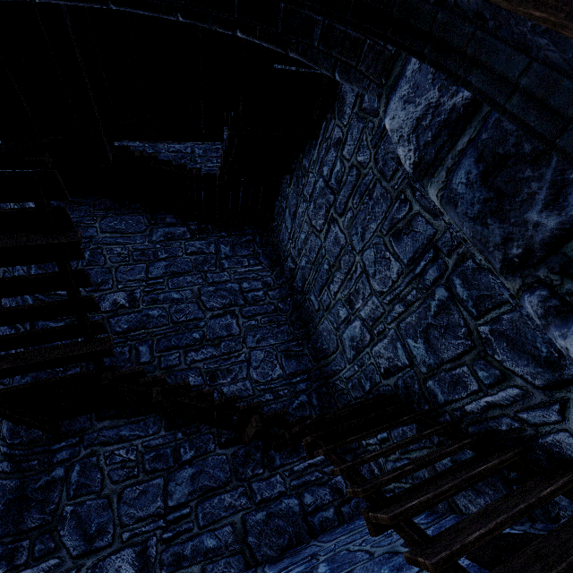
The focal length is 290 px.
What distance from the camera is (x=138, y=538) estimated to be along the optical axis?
474 centimetres

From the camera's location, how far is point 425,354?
12.8 ft

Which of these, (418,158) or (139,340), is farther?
(139,340)

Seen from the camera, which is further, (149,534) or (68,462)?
(68,462)

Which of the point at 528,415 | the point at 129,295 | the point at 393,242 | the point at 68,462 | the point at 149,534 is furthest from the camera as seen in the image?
the point at 129,295

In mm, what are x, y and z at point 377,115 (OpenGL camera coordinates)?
(1295, 2430, -4082)

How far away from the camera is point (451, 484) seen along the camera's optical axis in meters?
2.44

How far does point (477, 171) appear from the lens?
51.2 inches

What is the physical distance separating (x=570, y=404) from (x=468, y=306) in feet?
3.78

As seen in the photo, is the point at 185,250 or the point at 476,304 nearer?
the point at 476,304

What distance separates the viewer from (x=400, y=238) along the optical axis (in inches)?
158

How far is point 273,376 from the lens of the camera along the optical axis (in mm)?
6727

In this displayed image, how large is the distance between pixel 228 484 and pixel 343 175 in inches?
240

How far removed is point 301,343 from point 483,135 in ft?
21.2

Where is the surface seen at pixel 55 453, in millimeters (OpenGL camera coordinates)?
(-4146, -3003, -5152)

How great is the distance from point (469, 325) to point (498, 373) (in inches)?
21.6

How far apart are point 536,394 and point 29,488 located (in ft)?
24.0

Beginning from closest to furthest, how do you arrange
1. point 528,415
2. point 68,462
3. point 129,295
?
point 528,415 < point 68,462 < point 129,295

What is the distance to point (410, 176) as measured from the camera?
145 inches

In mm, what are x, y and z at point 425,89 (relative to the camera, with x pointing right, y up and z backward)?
(723, 1020, -1487)

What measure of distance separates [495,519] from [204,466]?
4913 millimetres

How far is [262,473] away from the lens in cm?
560

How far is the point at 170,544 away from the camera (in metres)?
4.77
